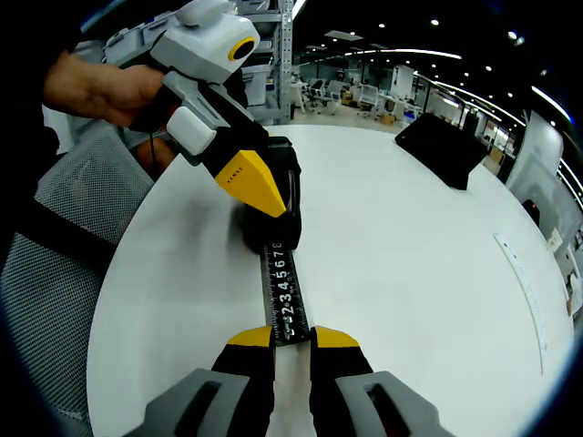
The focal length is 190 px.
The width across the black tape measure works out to 0.023 m.
